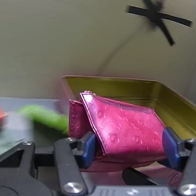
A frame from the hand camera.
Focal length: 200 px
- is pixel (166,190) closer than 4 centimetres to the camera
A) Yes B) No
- B)
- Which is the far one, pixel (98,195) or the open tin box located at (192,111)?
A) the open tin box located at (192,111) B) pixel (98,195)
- A)
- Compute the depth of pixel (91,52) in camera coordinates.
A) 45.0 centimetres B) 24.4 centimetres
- A)
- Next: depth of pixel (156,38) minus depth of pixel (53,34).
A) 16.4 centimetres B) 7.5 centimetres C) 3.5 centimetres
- B)
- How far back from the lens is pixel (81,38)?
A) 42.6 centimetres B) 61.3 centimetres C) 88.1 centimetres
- A)
